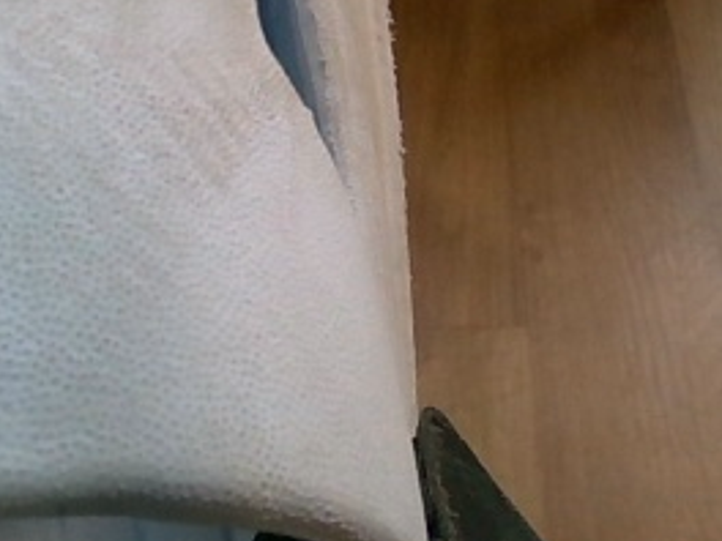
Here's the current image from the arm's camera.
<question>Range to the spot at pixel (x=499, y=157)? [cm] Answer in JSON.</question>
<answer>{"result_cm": 63.1}</answer>
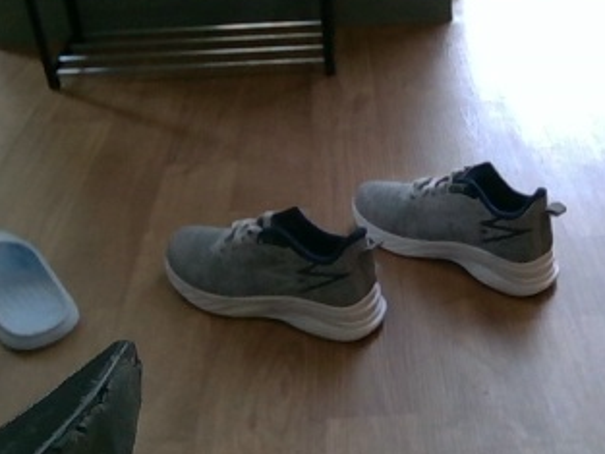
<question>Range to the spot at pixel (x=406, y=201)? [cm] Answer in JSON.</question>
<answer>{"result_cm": 87.5}</answer>
